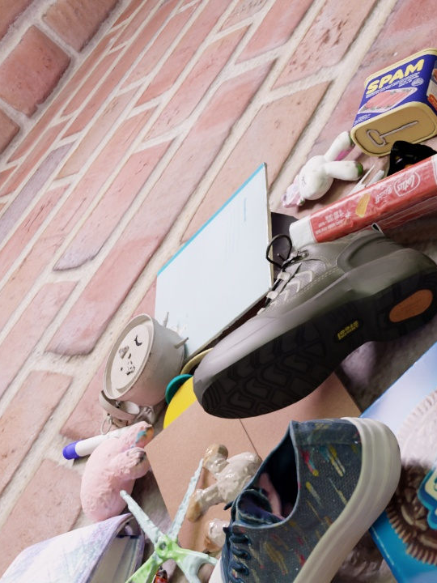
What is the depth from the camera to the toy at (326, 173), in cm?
92.2
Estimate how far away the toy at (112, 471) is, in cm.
79.3
